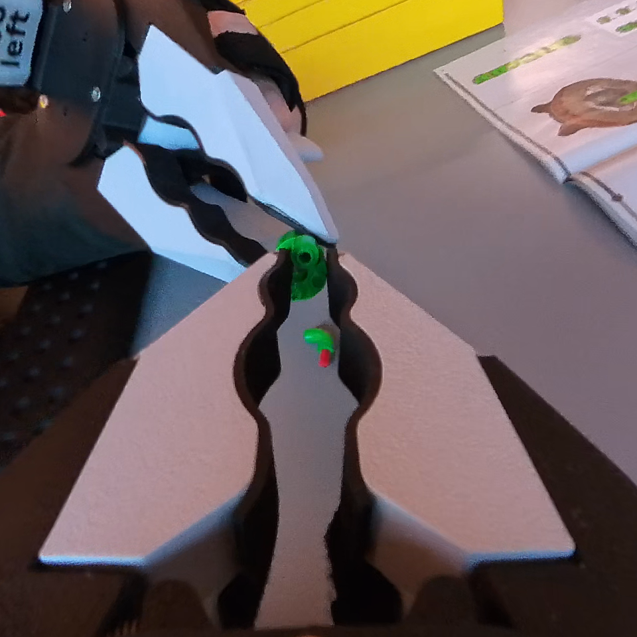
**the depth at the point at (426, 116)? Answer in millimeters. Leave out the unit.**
395

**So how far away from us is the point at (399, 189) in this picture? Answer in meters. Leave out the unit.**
0.347

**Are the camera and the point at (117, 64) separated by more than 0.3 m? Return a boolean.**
false

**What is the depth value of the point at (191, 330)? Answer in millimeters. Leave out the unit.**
103

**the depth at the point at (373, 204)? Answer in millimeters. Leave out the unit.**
347

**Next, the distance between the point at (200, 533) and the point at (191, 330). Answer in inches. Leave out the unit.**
1.7

